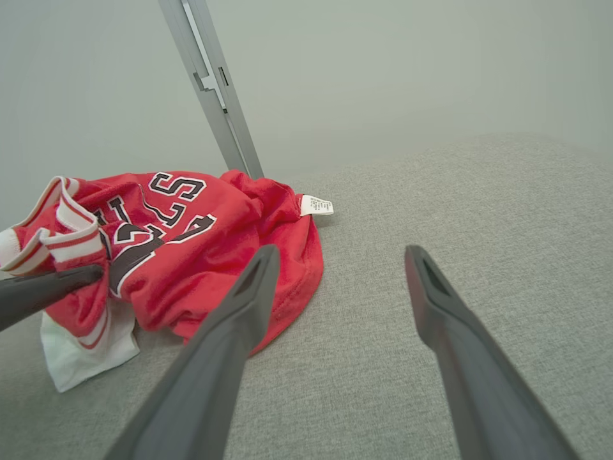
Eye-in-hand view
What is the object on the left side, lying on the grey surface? A crumpled red sports jersey.
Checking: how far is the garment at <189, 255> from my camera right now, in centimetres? Somewhere near 22.0 cm.
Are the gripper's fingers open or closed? They are open.
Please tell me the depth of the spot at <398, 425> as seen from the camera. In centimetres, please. About 16.0 cm.
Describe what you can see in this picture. A crumpled red jersey with black and white lettering lies on a grey textured surface, with a dark bar-like object reaching in over it. Behind it are a plain pale background and a metallic post. Two blurry gripper fingers stick up from the bottom of the view.
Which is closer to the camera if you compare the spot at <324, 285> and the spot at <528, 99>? The spot at <324, 285> is nearer the lens.
